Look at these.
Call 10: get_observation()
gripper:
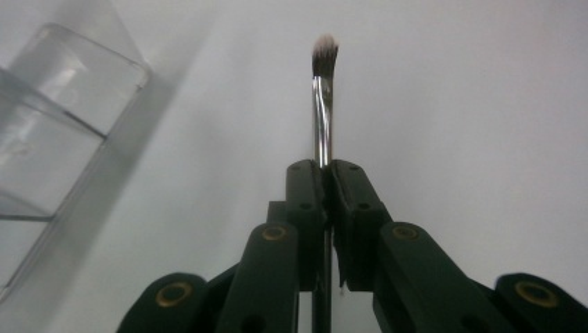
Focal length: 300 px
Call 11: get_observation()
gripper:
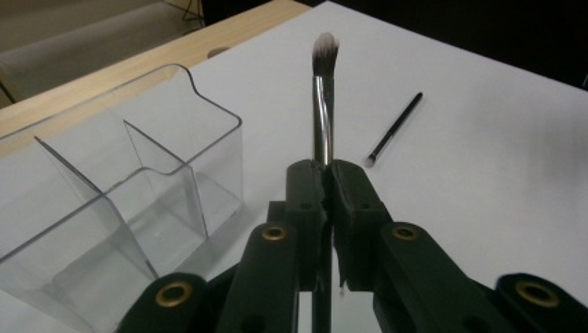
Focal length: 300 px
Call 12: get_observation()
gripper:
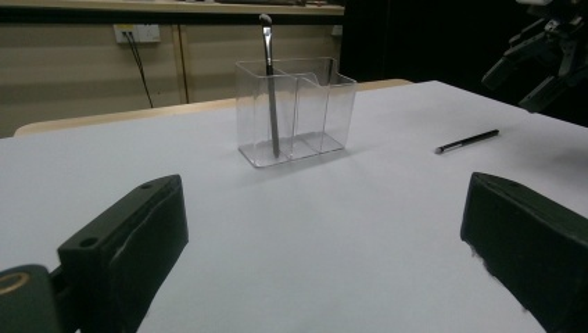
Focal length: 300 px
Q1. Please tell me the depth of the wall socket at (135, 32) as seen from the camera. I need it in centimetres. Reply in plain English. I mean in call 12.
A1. Depth: 124.0 cm.

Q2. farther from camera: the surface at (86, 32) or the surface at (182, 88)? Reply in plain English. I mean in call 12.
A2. The surface at (182, 88) is the more distant one.

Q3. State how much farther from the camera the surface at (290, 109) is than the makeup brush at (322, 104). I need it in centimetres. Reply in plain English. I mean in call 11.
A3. Looks like 20.7 cm.

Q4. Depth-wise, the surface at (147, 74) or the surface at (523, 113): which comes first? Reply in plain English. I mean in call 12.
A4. The surface at (523, 113) is closest.

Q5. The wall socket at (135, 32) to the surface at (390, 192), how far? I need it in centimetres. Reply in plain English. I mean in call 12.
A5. About 133.5 cm, straight-line.

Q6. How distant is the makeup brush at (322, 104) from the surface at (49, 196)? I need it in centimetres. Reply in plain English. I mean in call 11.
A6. 14.8 cm or so.

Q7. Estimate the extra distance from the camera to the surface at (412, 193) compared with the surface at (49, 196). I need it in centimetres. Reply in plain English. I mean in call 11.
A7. by 11.4 cm

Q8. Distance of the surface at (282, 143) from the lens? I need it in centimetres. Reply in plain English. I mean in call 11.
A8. 29.3 cm from the camera.

